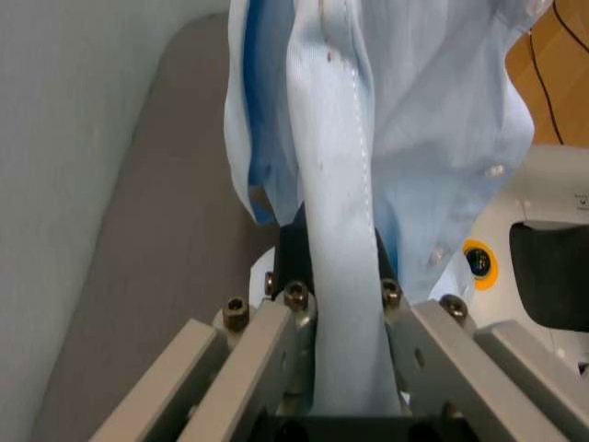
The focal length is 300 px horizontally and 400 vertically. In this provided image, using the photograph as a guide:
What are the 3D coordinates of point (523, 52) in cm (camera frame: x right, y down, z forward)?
(84.8, -45.8, 108.3)

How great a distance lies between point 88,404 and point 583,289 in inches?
32.61

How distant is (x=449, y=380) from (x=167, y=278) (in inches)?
18.50

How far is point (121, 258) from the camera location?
19.48 inches

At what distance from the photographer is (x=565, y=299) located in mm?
532

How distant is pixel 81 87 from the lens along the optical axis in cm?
47.9

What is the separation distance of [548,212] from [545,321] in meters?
0.181

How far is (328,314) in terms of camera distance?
10.0 cm

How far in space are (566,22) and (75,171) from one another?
1.618 m

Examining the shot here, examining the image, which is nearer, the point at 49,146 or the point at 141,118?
the point at 49,146

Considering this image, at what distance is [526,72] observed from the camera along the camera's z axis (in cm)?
105.0

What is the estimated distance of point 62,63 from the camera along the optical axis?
0.447m

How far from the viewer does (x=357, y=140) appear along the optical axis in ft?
0.342

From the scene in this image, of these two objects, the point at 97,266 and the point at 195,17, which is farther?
the point at 195,17

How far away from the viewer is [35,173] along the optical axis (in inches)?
16.20

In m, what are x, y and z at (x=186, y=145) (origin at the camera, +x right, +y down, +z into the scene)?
(-0.201, -0.106, 0.569)

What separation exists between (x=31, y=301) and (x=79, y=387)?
0.365 feet

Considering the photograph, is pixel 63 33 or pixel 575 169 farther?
pixel 575 169

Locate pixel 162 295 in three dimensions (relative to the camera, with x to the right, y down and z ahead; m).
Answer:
(-0.203, 0.088, 0.467)

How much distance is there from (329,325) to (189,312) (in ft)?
1.318

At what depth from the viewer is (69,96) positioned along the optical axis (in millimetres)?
460
